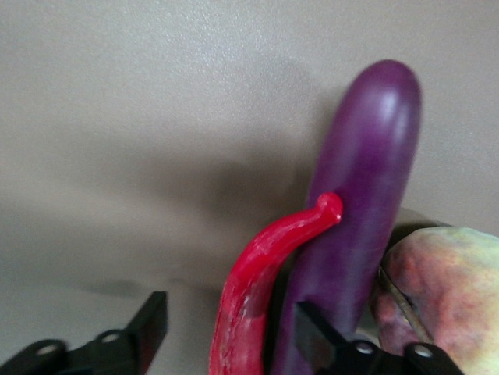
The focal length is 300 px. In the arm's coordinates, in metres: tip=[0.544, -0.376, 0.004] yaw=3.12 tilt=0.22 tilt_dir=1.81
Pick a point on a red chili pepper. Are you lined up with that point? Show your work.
Red chili pepper: pixel (257, 290)
Spot straight below the gripper: (232, 305)
Offset right in the picture: about 0.013 m
Offset up in the picture: about 0.021 m
Picture right, in the arm's axes = (cos(yaw), sin(yaw)) = (cos(3.12), sin(3.12)) = (-1.000, 0.022)
Picture up, in the arm's axes = (-sin(yaw), cos(yaw)) = (-0.022, -1.000)
Move = offset right * picture right + offset up * picture up = 0.013 * (-1.000, 0.022) + 0.021 * (-0.022, -1.000) = (-0.013, -0.021) m
Target = tip + move = (0.544, -0.376) + (-0.013, -0.021) = (0.531, -0.397) m
Length of the move = sqrt((-0.013)^2 + (-0.021)^2) = 0.025 m
Lined up (within 0.02 m)? 0.025 >= 0.02, so no
